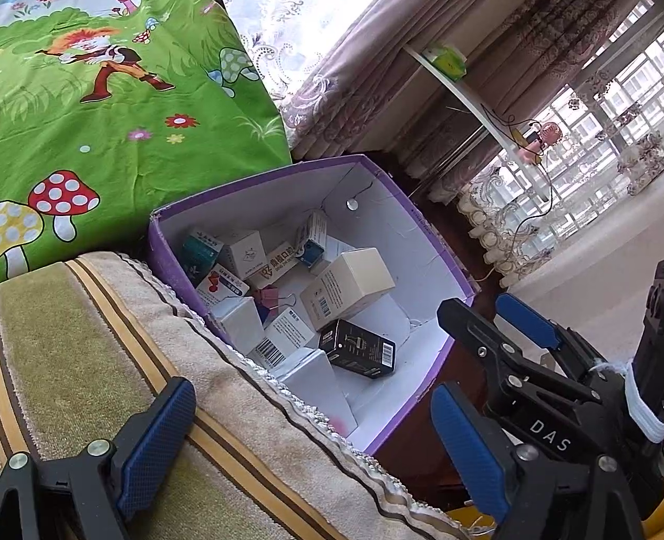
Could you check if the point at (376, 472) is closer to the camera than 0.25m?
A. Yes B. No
A. Yes
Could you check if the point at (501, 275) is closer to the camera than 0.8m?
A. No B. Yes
A. No
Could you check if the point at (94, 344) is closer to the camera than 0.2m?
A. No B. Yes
B. Yes
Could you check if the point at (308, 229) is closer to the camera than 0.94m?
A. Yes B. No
A. Yes
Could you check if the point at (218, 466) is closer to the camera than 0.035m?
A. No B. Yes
A. No
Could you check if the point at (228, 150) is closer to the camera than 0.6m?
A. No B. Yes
B. Yes
